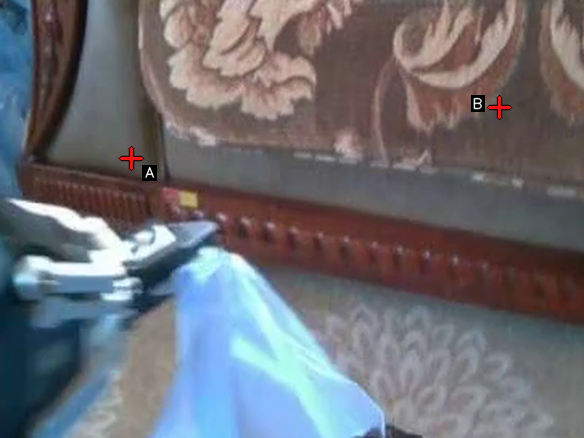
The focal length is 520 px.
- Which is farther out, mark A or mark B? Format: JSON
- {"answer": "mark A"}
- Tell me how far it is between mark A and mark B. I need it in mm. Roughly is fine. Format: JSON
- {"answer_mm": 547}
